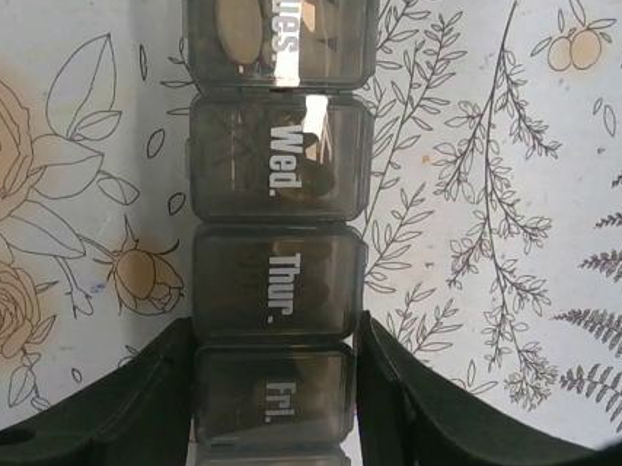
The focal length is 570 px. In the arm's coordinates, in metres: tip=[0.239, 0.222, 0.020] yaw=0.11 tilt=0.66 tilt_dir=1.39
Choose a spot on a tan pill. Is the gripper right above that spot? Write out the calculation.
Tan pill: at (238, 2)
Spot straight below the gripper: (276, 330)
Offset right in the image ≈ -0.011 m
Offset up in the image ≈ 0.077 m
Image right, in the arm's axes = (cos(yaw), sin(yaw)) = (cos(0.11), sin(0.11)) = (0.994, 0.110)
Image up, in the arm's axes = (-sin(yaw), cos(yaw)) = (-0.110, 0.994)
Move = offset right · image right + offset up · image up = -0.011 · (0.994, 0.110) + 0.077 · (-0.110, 0.994) = (-0.019, 0.075) m
New position = tip + move = (0.239, 0.222) + (-0.019, 0.075) = (0.220, 0.297) m
Distance to move = √((-0.019)² + 0.075²) = 0.077 m
Lined up (within 0.02 m)? 0.077 ≥ 0.02, so no
